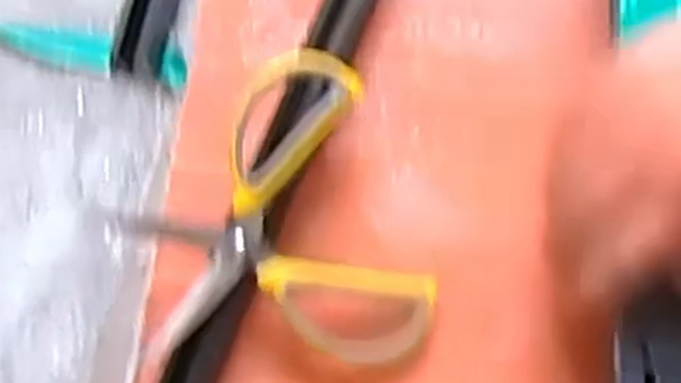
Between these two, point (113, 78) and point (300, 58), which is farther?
point (113, 78)

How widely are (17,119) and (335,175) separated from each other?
0.184 metres

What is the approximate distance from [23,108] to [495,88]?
0.855ft

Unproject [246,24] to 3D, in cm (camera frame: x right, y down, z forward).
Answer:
(-5.2, -9.3, 50.1)

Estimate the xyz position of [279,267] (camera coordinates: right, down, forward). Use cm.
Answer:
(-2.9, 3.6, 44.4)

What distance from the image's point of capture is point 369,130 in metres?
0.475

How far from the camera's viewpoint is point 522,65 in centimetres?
48.8

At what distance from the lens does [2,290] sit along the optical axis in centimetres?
49.3

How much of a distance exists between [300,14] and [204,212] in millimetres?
121

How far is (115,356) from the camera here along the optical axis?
1.559 feet

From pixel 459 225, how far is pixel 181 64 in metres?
0.176

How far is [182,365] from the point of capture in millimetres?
460

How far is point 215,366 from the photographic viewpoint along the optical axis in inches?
17.97

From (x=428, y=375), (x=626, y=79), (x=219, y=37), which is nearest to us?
(x=626, y=79)

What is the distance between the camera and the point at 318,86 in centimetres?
45.3

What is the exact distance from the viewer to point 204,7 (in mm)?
509

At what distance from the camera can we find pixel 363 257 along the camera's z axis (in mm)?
458

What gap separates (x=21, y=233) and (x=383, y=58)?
8.43 inches

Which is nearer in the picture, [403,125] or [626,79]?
[626,79]

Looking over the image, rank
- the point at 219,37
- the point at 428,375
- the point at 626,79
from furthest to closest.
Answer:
the point at 219,37 → the point at 428,375 → the point at 626,79

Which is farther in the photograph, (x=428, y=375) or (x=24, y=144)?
(x=24, y=144)

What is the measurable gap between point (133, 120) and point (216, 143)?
0.054 m

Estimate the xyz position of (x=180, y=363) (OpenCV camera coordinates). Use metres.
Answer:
(-0.078, 0.084, 0.461)
